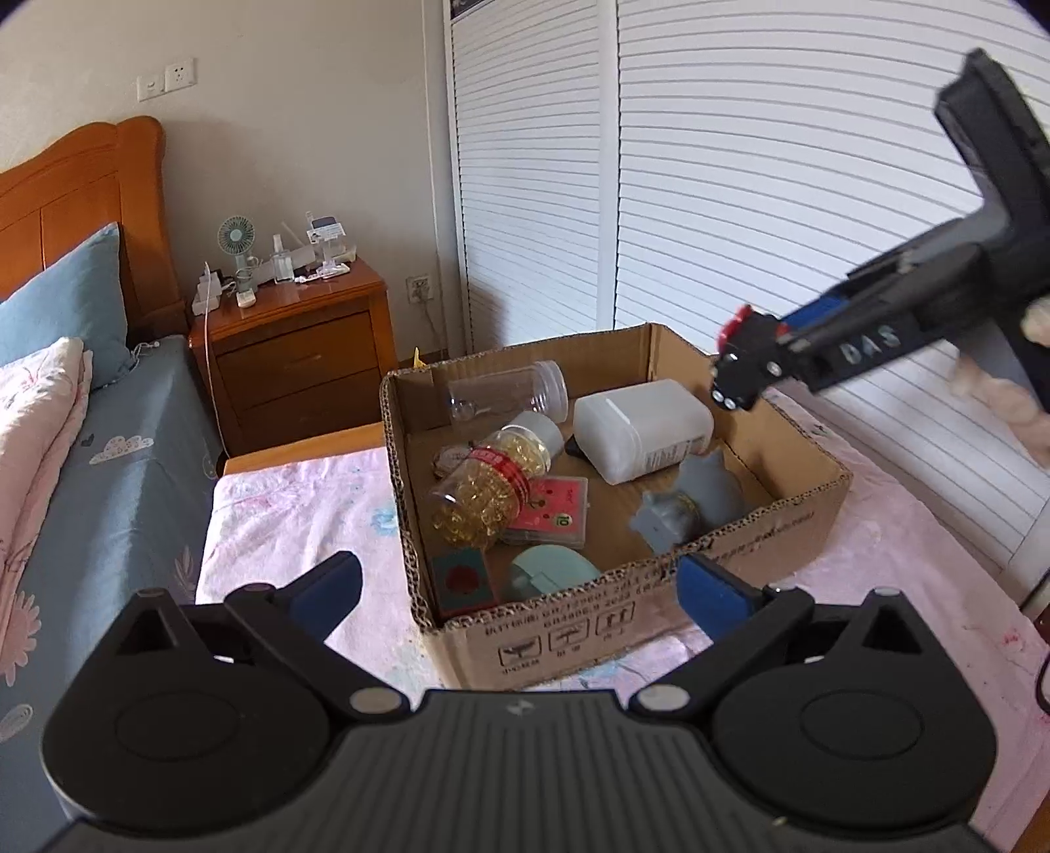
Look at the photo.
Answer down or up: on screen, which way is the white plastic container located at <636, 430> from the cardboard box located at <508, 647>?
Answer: up
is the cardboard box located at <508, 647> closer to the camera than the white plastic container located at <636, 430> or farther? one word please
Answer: closer
